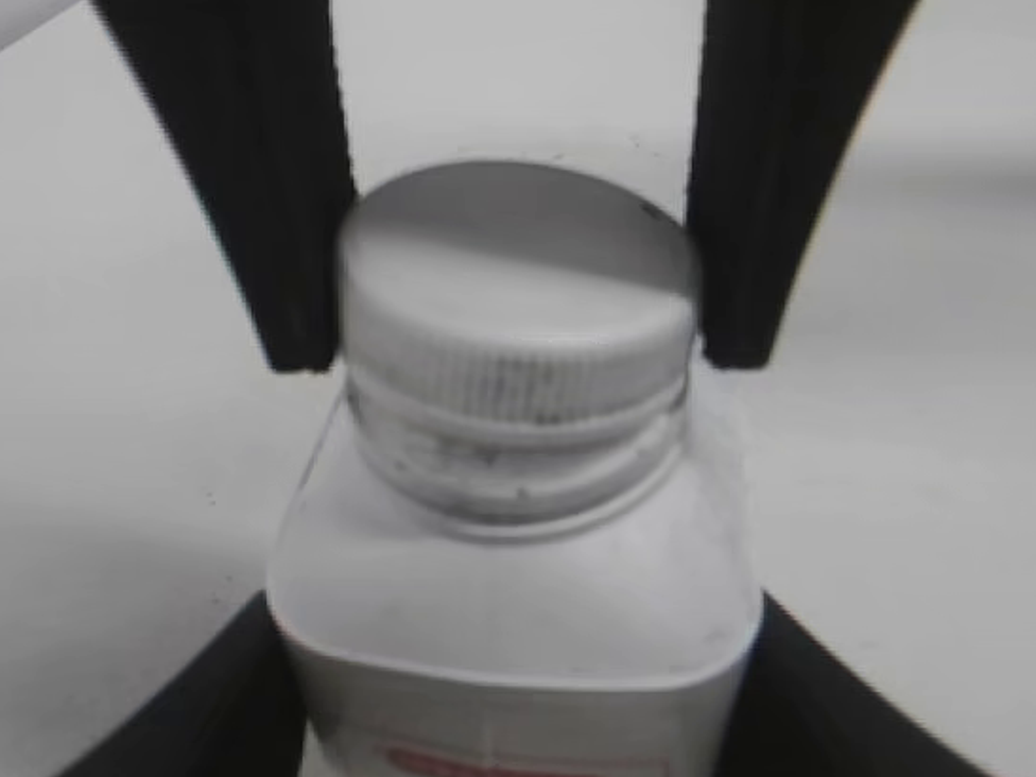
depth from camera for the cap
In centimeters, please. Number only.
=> 8.2
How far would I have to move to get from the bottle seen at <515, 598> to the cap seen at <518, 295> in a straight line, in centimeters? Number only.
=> 3.0
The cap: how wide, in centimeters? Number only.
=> 3.2
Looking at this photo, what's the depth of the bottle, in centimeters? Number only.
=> 9.0
